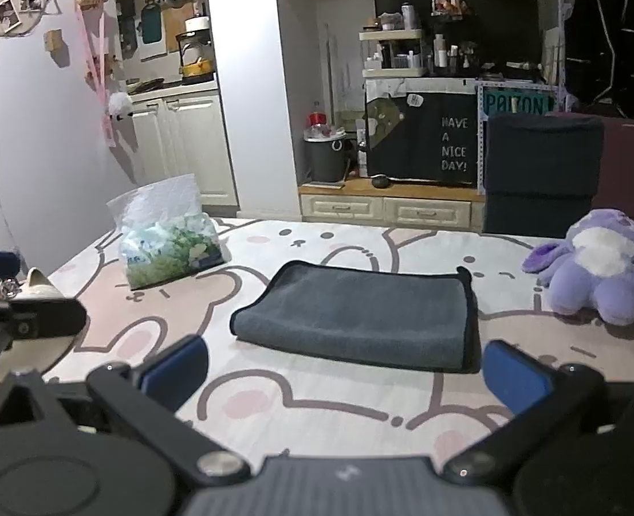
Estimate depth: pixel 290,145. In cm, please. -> 239.5 cm.
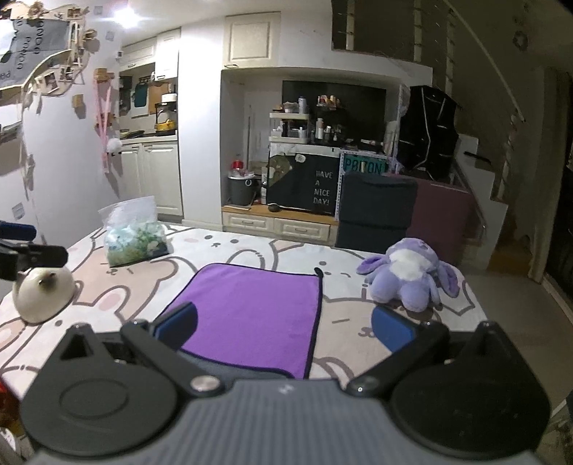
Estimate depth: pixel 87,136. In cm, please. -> 94.8 cm.
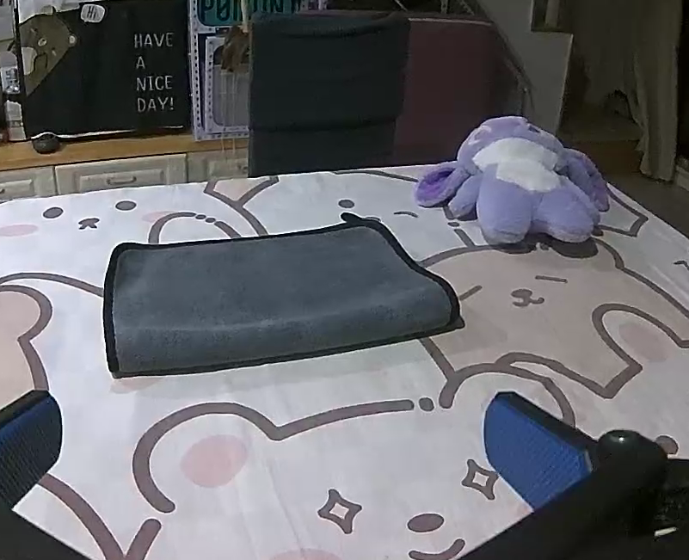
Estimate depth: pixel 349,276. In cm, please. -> 61.8 cm.
